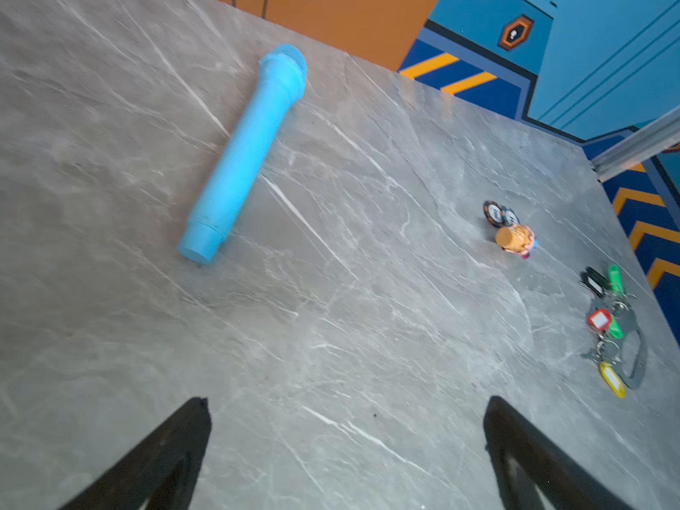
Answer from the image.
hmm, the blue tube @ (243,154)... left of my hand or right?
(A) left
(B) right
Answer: A
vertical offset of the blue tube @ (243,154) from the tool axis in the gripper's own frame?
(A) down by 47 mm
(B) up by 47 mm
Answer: B
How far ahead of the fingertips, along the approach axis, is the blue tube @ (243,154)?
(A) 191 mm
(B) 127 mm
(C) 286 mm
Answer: A
